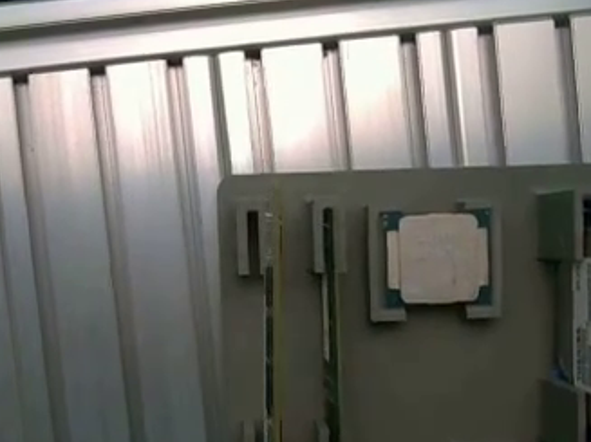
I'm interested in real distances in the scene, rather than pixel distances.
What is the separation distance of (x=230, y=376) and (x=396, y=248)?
0.343ft

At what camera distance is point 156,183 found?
36.4 centimetres

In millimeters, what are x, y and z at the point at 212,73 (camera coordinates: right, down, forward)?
(-43, -76, 369)

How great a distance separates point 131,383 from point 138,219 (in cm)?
8.5

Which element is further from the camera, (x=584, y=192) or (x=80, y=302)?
(x=80, y=302)

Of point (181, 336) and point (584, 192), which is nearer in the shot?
point (584, 192)

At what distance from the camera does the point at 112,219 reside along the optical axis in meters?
0.363

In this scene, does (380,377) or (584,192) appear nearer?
(584,192)

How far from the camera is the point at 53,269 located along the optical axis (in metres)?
0.357

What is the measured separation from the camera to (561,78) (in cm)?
38.4

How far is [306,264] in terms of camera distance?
35.9 centimetres

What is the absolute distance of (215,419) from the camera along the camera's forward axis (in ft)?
1.184

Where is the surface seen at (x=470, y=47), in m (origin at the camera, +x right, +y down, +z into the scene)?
(0.089, -0.088, 0.379)

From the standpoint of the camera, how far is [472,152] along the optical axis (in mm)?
377

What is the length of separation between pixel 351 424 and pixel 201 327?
0.299 feet

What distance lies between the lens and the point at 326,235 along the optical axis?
1.122 feet

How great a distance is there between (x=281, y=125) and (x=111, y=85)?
3.52 inches
